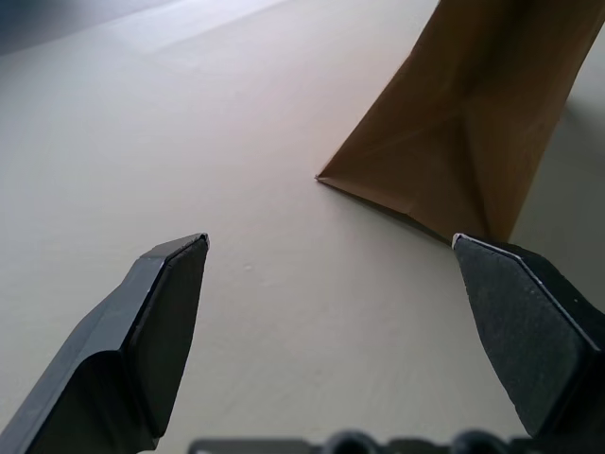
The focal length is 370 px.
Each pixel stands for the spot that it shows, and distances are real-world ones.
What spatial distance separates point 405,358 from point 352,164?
10.4 cm

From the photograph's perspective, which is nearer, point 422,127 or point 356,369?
point 356,369

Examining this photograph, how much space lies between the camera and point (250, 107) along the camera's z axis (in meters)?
0.218

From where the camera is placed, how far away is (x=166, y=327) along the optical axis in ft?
0.236

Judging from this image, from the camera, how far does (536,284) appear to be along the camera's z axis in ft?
0.230

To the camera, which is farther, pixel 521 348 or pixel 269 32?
pixel 269 32

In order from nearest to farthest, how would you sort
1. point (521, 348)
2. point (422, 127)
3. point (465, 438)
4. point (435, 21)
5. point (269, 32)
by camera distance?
point (465, 438)
point (521, 348)
point (435, 21)
point (422, 127)
point (269, 32)

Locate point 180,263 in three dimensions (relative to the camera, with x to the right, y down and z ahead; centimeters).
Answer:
(-2.7, 0.7, 8.0)

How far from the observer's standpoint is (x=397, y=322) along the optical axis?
0.482 ft

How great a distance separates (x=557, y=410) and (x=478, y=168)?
0.159 metres

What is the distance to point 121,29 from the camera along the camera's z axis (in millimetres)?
253

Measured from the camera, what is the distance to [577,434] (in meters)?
0.060

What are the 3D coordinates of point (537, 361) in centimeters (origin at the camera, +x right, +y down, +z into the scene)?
(4.5, 2.5, 7.0)

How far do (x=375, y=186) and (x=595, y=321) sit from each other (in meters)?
0.138

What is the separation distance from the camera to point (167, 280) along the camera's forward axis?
0.074 m

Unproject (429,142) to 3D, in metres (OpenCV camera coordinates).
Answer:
(0.071, -0.049, 0.209)

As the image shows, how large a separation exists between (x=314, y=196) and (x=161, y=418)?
5.16 inches

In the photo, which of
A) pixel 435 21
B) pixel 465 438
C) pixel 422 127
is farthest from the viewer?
pixel 422 127

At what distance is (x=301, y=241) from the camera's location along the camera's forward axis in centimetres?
16.8

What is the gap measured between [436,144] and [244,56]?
0.141m

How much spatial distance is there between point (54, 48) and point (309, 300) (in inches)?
9.15

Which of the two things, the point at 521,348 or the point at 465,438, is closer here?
the point at 465,438

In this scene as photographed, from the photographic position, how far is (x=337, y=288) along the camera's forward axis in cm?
15.6
